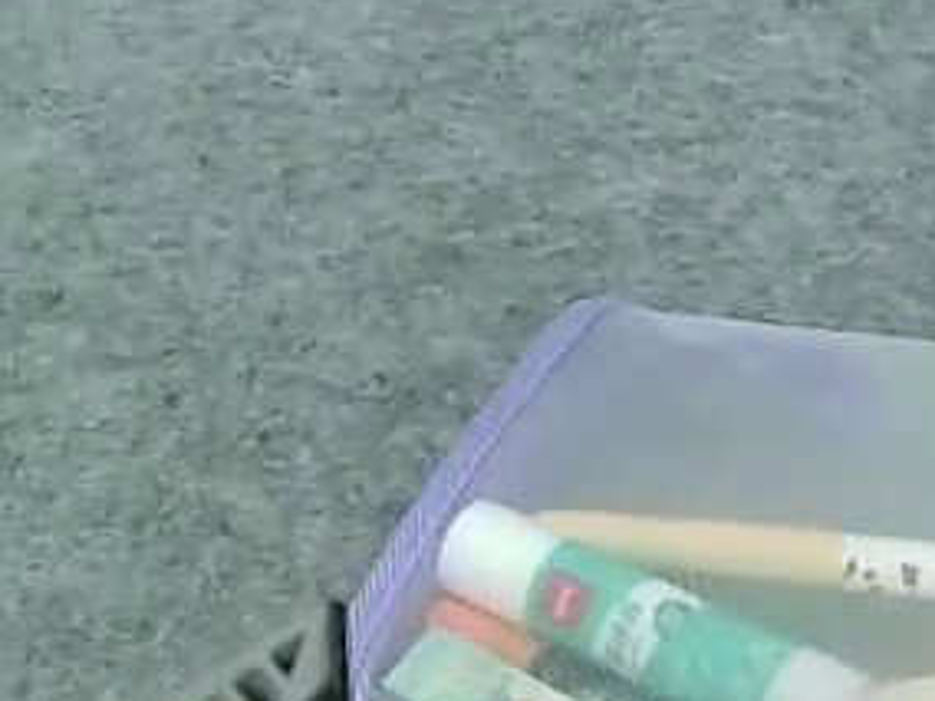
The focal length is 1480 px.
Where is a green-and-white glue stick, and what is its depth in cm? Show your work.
Location: (742, 676)
Edges: (632, 678), (675, 585)
Size in the image = √((675 − 632)² + (678 − 585)²) = 102 px
True size ≈ 1.8 cm
Distance = focal length × true size ÷ size in the image = 1480 × 1.8 ÷ 102 = 26.1 cm
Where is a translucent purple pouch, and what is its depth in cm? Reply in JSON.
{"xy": [857, 495], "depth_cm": 30.3}
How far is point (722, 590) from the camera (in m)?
0.271
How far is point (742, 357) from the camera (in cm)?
33.5
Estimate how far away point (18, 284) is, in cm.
35.0
